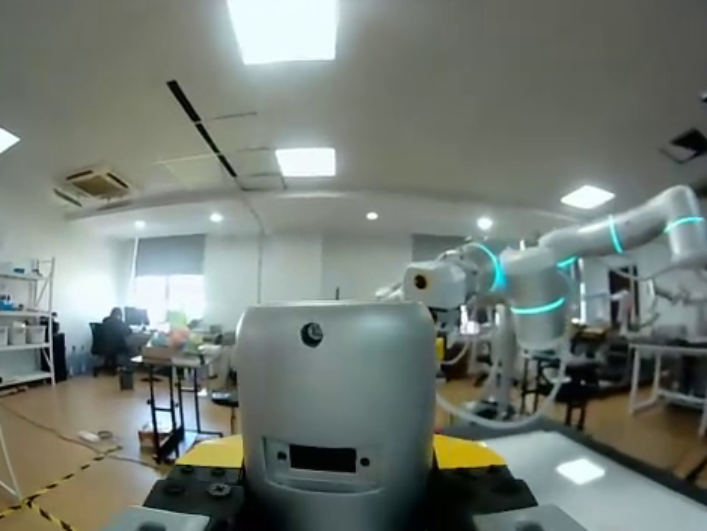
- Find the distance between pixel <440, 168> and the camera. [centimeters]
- 335.7 centimeters
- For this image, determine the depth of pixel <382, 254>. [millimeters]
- 4976 millimeters
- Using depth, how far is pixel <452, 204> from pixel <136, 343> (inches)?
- 201.7 inches
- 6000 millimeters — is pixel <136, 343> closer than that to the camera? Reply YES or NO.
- YES
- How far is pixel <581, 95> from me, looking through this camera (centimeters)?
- 174.7 centimeters
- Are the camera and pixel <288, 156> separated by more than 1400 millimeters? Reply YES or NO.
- YES
